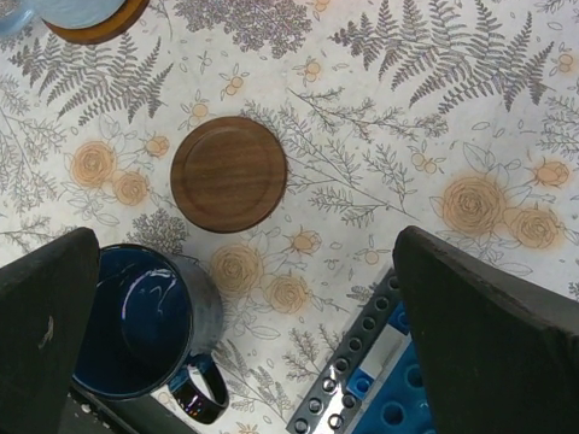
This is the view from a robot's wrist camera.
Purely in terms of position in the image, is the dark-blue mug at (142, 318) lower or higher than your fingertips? Lower
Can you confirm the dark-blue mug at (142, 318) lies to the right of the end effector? No
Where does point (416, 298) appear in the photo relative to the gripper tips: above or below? Below
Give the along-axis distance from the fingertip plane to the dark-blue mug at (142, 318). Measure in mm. About 79 millimetres
